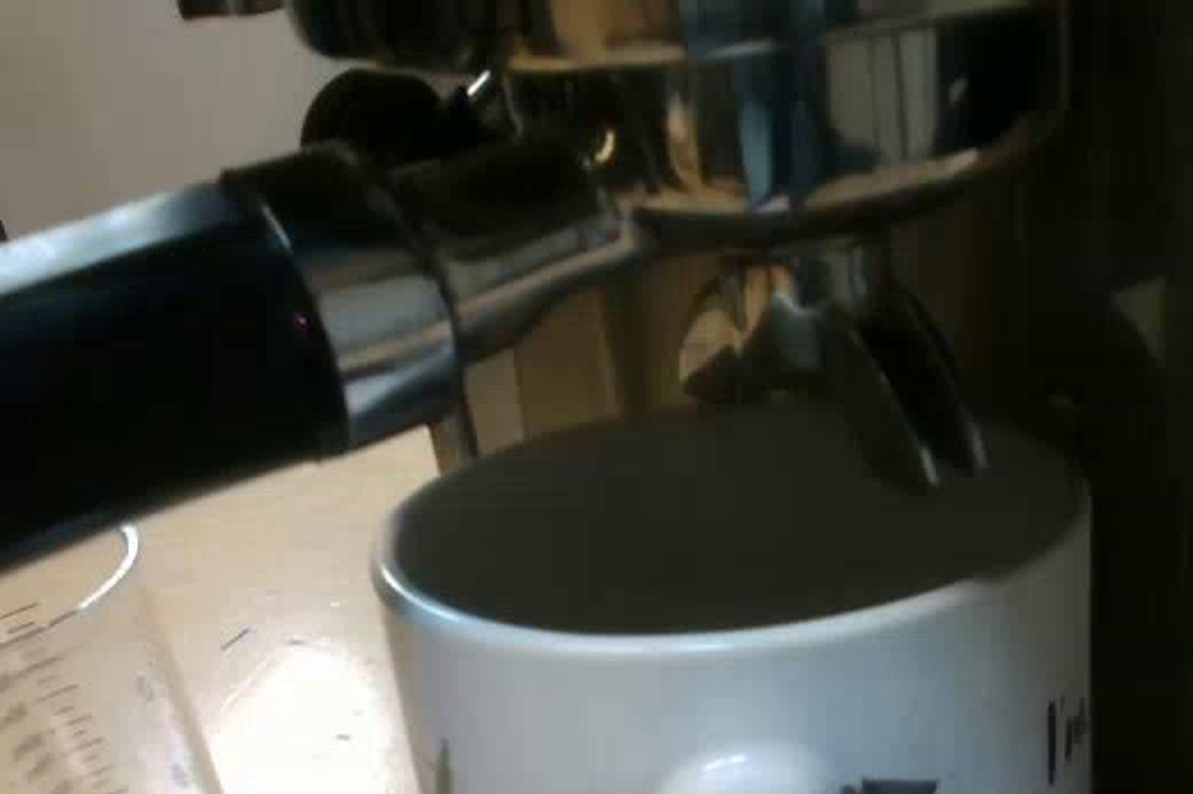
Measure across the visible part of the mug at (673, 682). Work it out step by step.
True size ≈ 7.5 cm
Edge pixels: (398, 684), (1091, 679)
Size in pixels = √((1091 − 398)² + (684 − 679)²) = 693 px
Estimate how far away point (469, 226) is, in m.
0.126
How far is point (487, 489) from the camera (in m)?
0.170
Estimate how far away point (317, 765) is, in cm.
38.4
